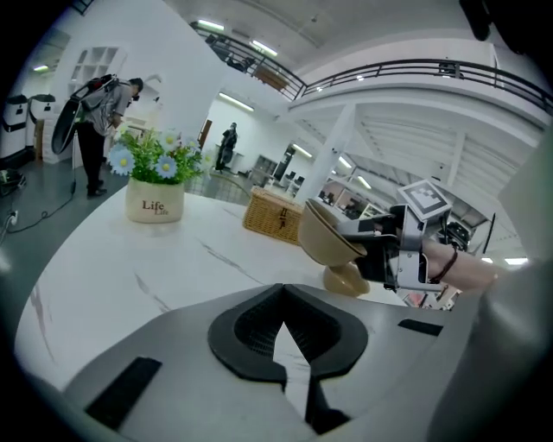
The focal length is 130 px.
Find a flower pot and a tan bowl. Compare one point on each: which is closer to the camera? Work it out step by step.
Flower pot: at (169, 198), depth ≈ 20.0 cm
Tan bowl: at (327, 248), depth ≈ 14.9 cm
Comparison: 14.9 < 20.0
Closer: tan bowl
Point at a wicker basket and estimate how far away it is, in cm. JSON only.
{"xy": [271, 215], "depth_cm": 33.9}
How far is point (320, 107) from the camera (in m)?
2.10
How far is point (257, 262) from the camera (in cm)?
24.4
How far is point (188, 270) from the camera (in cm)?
15.8
